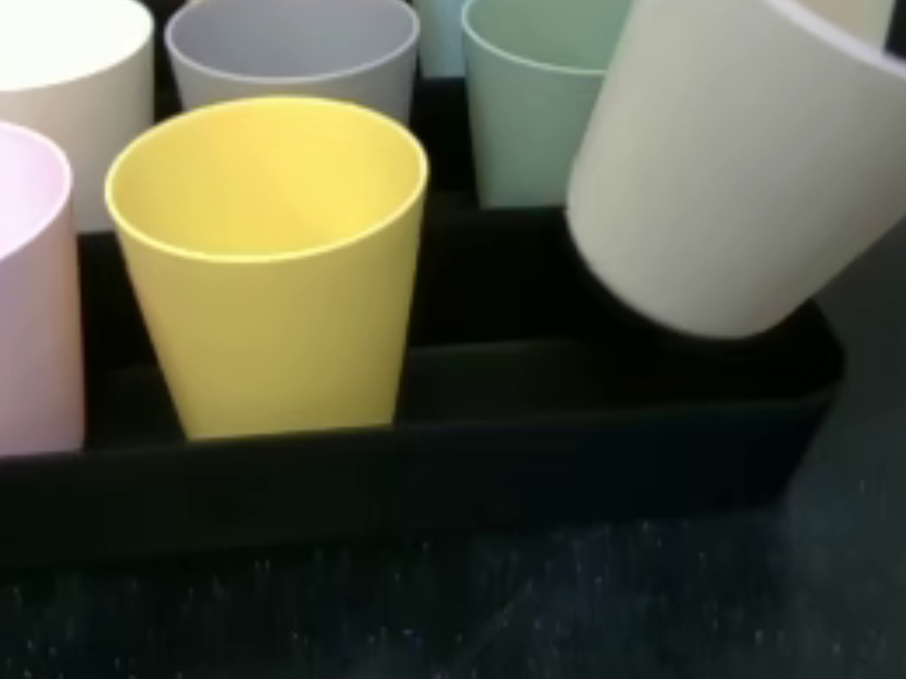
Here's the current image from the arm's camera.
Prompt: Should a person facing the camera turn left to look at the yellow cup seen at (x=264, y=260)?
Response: no

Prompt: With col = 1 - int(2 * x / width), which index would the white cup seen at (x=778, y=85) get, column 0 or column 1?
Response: column 0

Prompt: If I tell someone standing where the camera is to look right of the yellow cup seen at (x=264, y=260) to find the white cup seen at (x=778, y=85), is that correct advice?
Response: yes

